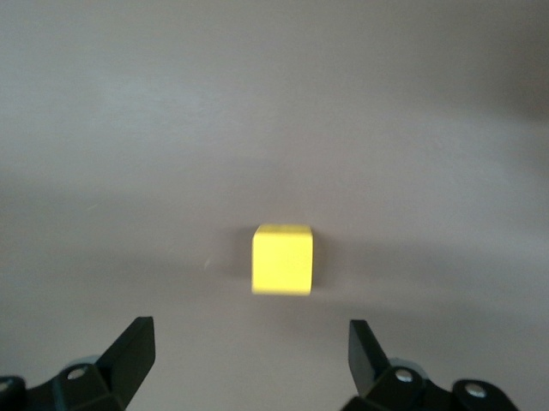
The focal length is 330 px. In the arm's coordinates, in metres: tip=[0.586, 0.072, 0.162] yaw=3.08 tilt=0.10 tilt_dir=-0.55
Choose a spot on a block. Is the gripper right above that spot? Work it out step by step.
Block: at (280, 247)
Going straight down, the gripper lands at: (273, 269)
Offset right in the image ≈ 0.006 m
Offset up in the image ≈ 0.018 m
Image right, in the arm's axes = (cos(yaw), sin(yaw)) = (cos(3.08), sin(3.08)) = (-0.998, 0.062)
Image up, in the arm's axes = (-sin(yaw), cos(yaw)) = (-0.062, -0.998)
Move = offset right · image right + offset up · image up = 0.006 · (-0.998, 0.062) + 0.018 · (-0.062, -0.998) = (-0.007, -0.018) m
Goal = tip + move = (0.586, 0.072) + (-0.007, -0.018) = (0.579, 0.054) m
Length of the move = √((-0.007)² + (-0.018)²) = 0.019 m
Lined up (within 0.02 m)? 0.019 < 0.02, so yes
